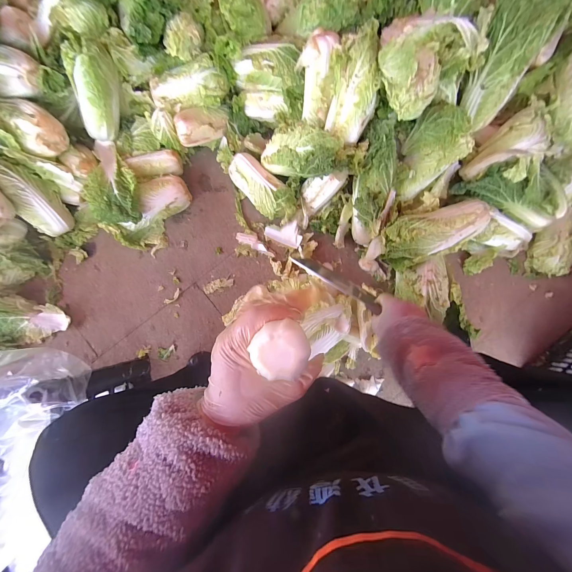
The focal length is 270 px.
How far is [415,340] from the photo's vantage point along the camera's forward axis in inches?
14.80

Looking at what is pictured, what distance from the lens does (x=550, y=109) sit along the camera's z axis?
1.995 ft

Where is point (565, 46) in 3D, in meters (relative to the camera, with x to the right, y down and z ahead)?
(0.588, -0.504, 0.577)

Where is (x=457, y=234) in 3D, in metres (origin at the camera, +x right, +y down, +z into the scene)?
(0.386, -0.117, 0.619)

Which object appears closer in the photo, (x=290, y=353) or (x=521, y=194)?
(x=290, y=353)

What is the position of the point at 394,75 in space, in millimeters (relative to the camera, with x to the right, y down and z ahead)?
(198, -382, 499)

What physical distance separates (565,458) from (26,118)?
95.1cm

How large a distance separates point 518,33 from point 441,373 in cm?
58.9

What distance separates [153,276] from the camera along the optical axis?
2.323ft

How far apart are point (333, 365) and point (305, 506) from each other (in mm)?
514

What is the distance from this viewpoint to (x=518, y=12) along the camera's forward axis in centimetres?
46.0

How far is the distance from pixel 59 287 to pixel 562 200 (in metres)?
1.241

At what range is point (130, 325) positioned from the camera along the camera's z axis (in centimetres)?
70.5

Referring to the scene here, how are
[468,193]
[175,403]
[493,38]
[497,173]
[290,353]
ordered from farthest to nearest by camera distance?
1. [468,193]
2. [497,173]
3. [493,38]
4. [175,403]
5. [290,353]

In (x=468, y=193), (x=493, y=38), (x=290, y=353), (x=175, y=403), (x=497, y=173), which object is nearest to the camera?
(x=290, y=353)

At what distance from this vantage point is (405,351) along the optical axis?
386 mm

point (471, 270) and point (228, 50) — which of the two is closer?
point (228, 50)

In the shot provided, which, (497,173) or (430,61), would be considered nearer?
(430,61)

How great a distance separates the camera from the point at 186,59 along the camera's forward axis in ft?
2.070

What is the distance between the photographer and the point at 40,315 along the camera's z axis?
0.677m

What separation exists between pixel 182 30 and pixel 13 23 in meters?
0.353

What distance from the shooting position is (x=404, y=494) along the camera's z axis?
203 millimetres

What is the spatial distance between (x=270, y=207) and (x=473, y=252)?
55.1cm
